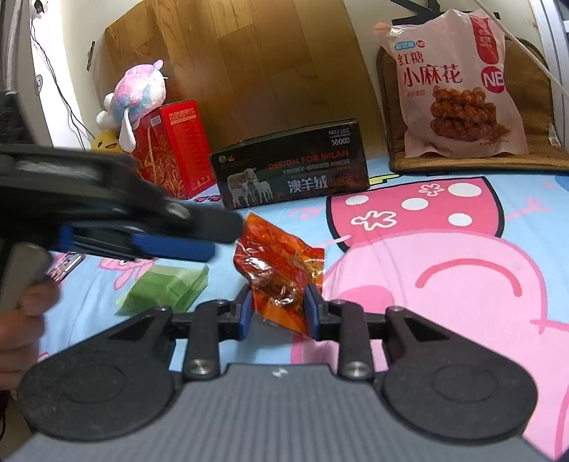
To stretch a string straight from the camera to one object, which needs the shorter string, the phone or the green packet located at x=166, y=290?
A. the phone
B. the green packet
-> B
If this shot were displayed unmirrored, unlike a selfie preview, is the phone on the right or left of the green packet located at x=166, y=290?
A. left
B. right
-> A
In a horizontally flipped copy of this photo, which side of the green packet located at x=166, y=290 would the phone be on: right or left?
A. right
B. left
-> A
